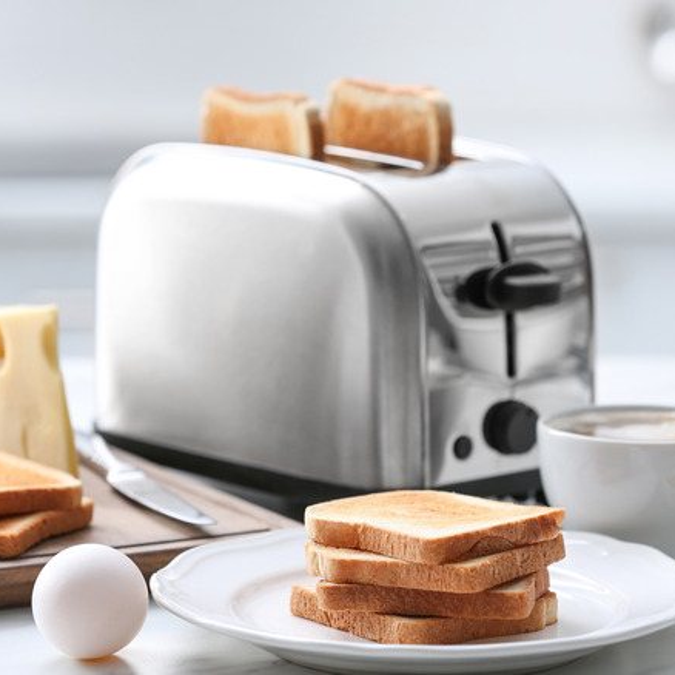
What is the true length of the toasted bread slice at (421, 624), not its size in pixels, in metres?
Approximately 0.098 metres
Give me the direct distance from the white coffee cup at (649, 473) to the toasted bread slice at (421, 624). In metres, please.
Approximately 0.175 metres
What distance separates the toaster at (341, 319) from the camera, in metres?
Approximately 1.085 metres
